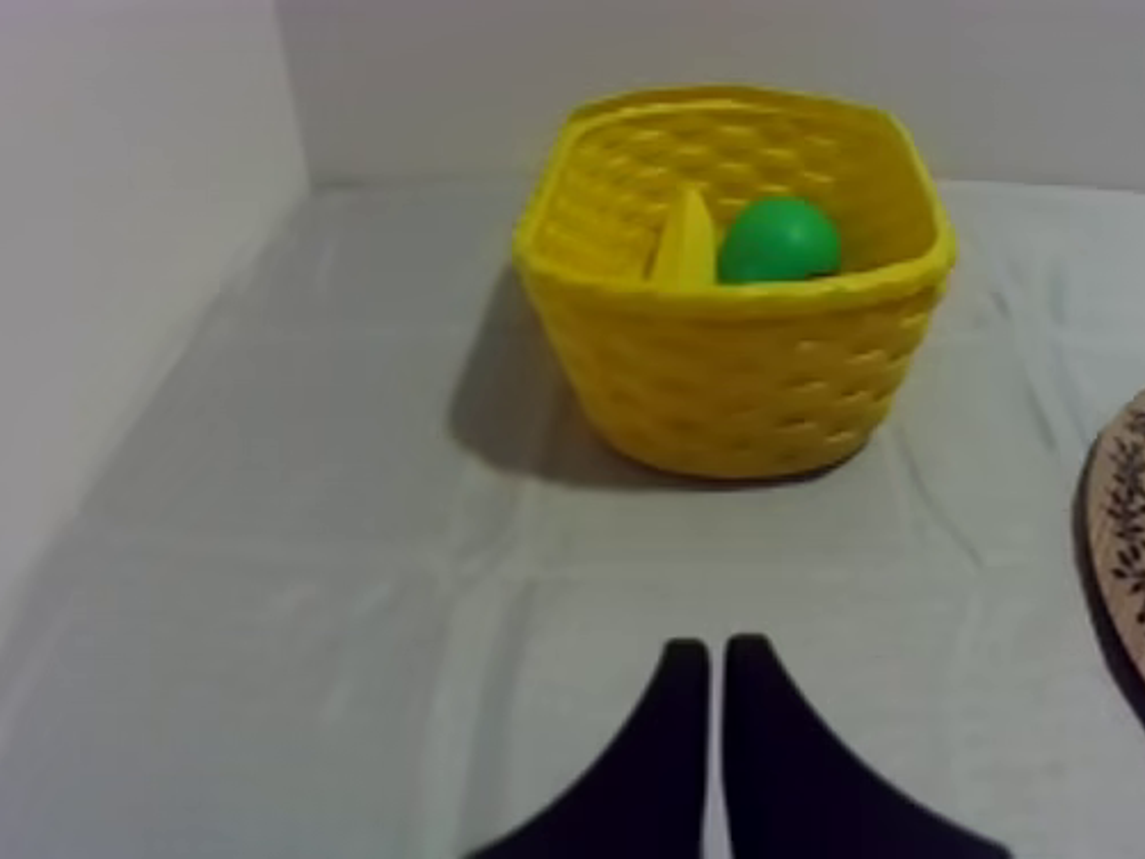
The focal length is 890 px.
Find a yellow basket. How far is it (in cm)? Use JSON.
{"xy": [730, 378], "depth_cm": 35.2}
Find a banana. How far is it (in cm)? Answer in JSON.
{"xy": [682, 238], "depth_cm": 49.0}
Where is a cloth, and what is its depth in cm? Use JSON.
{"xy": [385, 572], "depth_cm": 36.6}
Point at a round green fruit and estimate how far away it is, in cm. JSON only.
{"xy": [778, 238], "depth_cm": 45.7}
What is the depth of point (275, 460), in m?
0.43
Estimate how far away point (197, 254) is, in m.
0.53
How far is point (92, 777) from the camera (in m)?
0.28
